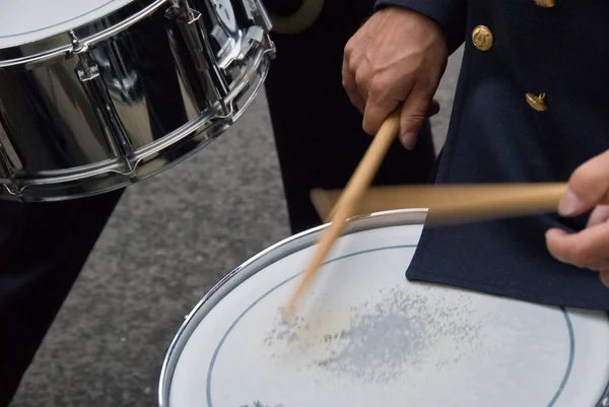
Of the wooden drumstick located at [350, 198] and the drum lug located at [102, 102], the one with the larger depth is the drum lug.
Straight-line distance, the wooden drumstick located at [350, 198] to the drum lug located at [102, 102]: 0.33 meters.
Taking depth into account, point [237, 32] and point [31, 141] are 0.24 meters apart.
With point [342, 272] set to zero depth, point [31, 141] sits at 0.19 meters.
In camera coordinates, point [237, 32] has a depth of 1.36 meters.
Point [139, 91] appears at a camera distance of 1.28 meters.
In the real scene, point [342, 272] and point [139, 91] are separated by 0.31 meters, point to point.
